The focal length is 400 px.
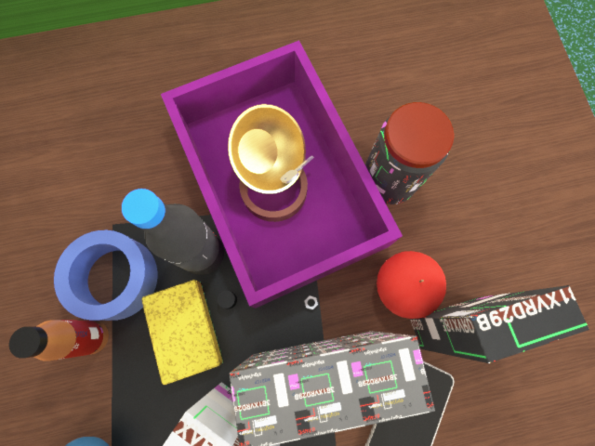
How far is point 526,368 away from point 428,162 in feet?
1.023

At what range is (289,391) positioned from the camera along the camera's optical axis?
1.066 ft

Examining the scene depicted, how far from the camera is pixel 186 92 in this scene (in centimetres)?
52.9

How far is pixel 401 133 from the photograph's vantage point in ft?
1.438

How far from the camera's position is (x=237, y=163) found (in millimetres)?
519

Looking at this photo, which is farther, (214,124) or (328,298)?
(214,124)

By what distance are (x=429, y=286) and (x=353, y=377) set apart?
18.5 centimetres

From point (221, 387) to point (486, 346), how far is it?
30.6 centimetres

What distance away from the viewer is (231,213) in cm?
56.4

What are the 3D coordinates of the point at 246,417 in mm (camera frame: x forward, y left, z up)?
(320, 40, -155)

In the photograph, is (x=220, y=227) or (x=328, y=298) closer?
(x=220, y=227)

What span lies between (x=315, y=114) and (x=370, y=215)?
16.9cm

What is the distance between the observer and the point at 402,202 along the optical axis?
22.19 inches

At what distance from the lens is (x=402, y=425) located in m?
0.496

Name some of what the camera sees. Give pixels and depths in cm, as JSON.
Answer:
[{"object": "jar", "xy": [409, 150], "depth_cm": 43.4}, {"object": "bottle", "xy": [59, 339], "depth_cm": 42.2}, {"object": "sponge", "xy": [181, 331], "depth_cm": 49.6}]

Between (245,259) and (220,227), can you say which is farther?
(245,259)

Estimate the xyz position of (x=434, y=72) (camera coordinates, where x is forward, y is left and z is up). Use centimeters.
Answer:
(62.5, -21.3, 23.5)

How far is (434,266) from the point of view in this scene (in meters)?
0.484
